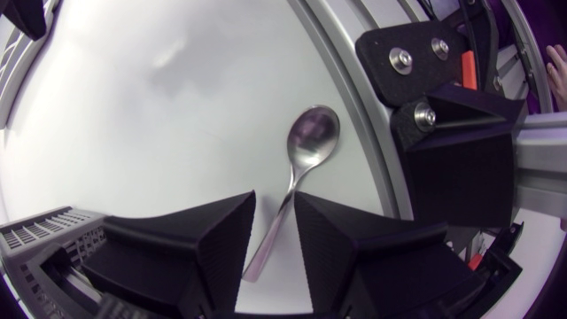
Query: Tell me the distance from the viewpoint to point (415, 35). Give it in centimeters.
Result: approximately 7.9 centimeters
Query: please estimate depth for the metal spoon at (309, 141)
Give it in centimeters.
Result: approximately 11.2 centimeters
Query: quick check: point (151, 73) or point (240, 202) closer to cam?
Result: point (240, 202)
